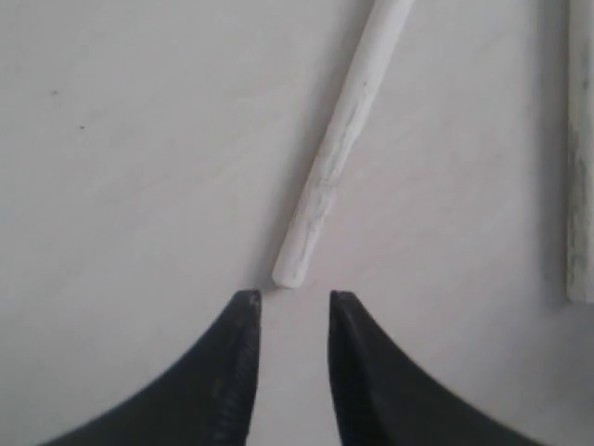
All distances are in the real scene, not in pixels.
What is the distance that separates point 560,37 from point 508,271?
0.107 metres

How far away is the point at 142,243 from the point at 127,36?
0.278 ft

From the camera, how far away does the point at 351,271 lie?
0.214 meters

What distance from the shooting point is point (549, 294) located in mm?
228

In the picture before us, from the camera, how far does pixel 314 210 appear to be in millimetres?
195

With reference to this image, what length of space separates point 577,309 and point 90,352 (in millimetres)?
236

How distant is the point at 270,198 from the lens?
200 millimetres

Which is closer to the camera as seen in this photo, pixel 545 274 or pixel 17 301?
pixel 17 301

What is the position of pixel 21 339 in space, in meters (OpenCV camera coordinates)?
(-0.121, 0.061, 0.205)

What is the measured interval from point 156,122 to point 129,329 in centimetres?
9.5

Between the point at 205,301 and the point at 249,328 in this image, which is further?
the point at 205,301

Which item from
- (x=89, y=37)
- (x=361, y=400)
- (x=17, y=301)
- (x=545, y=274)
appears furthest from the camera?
(x=545, y=274)

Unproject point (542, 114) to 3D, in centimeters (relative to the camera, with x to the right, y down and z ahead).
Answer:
(10.9, -3.9, 20.3)

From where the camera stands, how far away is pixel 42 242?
195mm

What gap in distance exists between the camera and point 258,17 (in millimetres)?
181

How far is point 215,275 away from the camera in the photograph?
0.679 feet

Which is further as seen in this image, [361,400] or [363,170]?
[363,170]

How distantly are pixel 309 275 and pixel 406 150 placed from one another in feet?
0.235

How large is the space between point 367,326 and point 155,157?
0.419ft

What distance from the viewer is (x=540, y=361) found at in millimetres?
237

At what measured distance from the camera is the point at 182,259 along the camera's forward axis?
0.667 ft

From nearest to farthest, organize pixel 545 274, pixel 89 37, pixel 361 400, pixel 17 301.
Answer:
pixel 361 400, pixel 89 37, pixel 17 301, pixel 545 274

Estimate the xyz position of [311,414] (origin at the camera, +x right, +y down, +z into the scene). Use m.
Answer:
(0.008, 0.107, 0.231)
